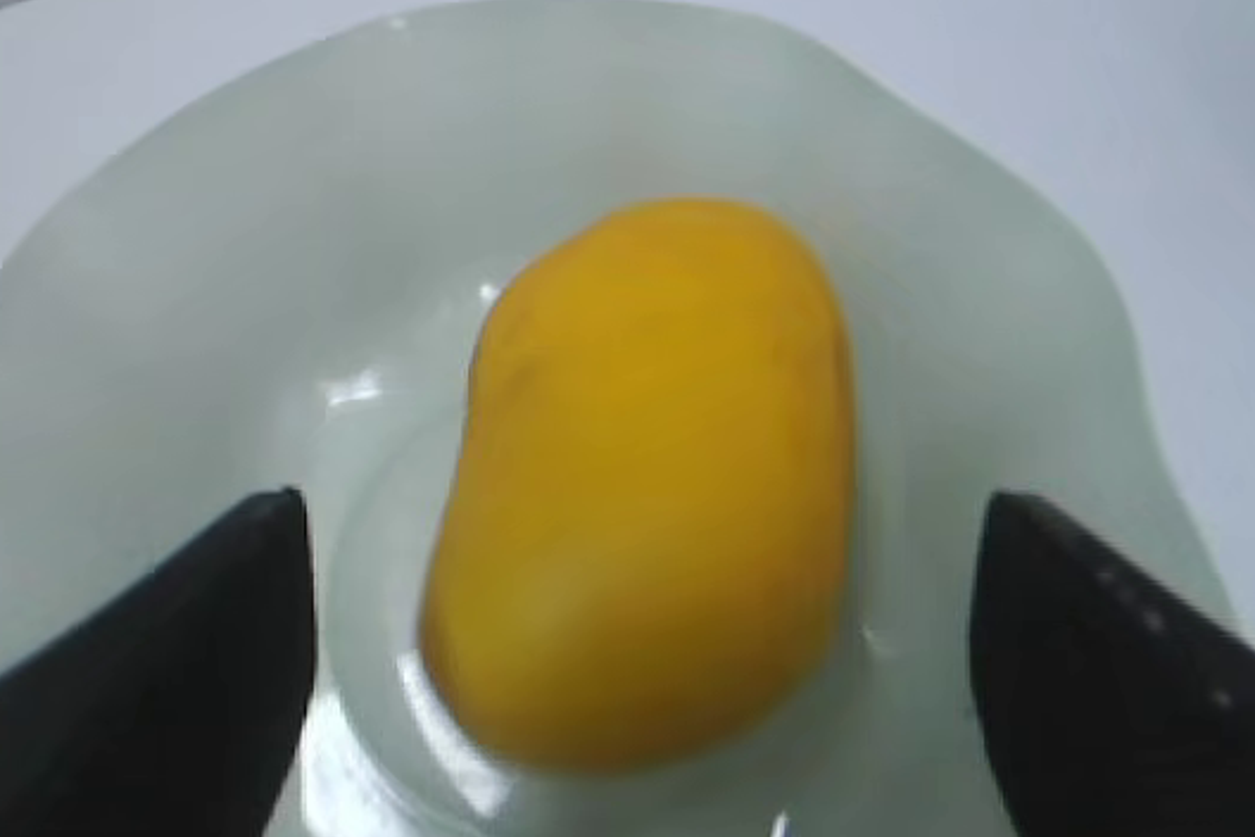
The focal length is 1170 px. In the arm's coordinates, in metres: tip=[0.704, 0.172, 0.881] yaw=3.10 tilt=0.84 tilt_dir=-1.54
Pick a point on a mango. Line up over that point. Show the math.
Mango: at (647, 476)
Spot straight below the gripper: (662, 686)
Gap right in the image ≈ -0.002 m
Gap up in the image ≈ 0.028 m
Image right, in the arm's axes = (cos(yaw), sin(yaw)) = (cos(3.10), sin(3.10)) = (-0.999, 0.042)
Image up, in the arm's axes = (-sin(yaw), cos(yaw)) = (-0.042, -0.999)
Move = gap right × image right + gap up × image up = -0.002 × (-0.999, 0.042) + 0.028 × (-0.042, -0.999) = (0.001, -0.028) m
New position = tip + move = (0.704, 0.172) + (0.001, -0.028) = (0.705, 0.144) m
Length of the move = √(0.001² + (-0.028)²) = 0.028 m
Lined up already (within 0.02 m)? 0.028 ≥ 0.02, so no
